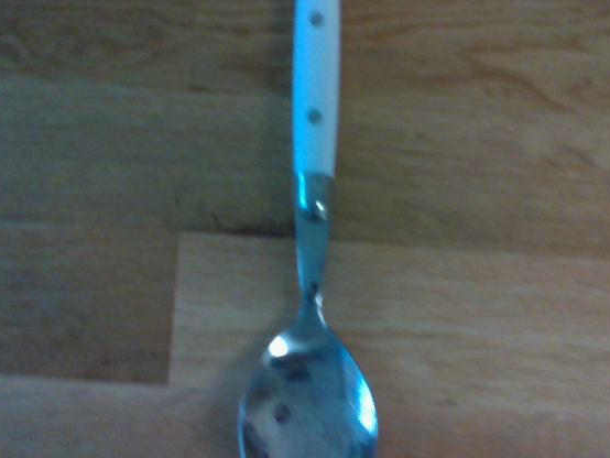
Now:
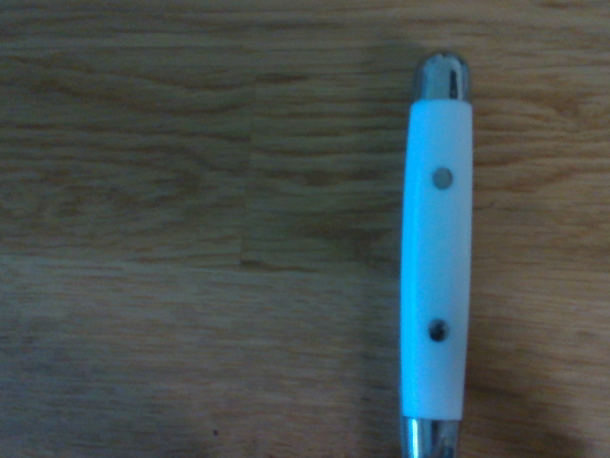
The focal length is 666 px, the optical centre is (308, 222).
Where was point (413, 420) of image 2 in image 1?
[301, 175]
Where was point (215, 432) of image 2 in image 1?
[176, 199]
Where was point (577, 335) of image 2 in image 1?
[414, 134]
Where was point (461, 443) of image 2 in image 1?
[338, 204]
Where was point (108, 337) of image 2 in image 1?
[103, 136]
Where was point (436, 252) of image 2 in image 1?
[315, 72]
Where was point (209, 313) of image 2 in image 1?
[171, 121]
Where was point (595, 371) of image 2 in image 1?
[425, 157]
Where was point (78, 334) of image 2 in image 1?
[84, 134]
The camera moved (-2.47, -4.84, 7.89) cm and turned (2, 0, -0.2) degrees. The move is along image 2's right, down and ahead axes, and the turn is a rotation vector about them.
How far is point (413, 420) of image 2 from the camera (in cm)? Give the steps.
In image 1: (301, 175)
Lens distortion: small
Corrected for the turn = (301, 175) rotated by (-2, 0, 0.2) degrees = (301, 198)
Shift in y = 198 - 420 = -222 px
Pixels from centre = 198 - 222 = -24 px
Depth = (focal length * move down - pixels from centre * move ahead) / shift = (666 * (-4.84) - (-24) * 7.89) / (-222) = (-3223.44 - (-189.36)) / (-222) = -3034.08 / (-222) = 13.7 cm
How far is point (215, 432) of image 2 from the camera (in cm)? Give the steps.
In image 1: (176, 199)
Lens distortion: small
Corrected for the turn = (176, 199) rotated by (-2, 0, 0.2) degrees = (176, 222)
Shift in y = 222 - 432 = -210 px
Pixels from centre = 222 - 222 = 0 px
Depth = (focal length * move down - pixels from centre * move ahead) / shift = (666 * (-4.84) - 0 * 7.89) / (-210) = (-3223.44 - 0) / (-210) = -3223.44 / (-210) = 15.3 cm
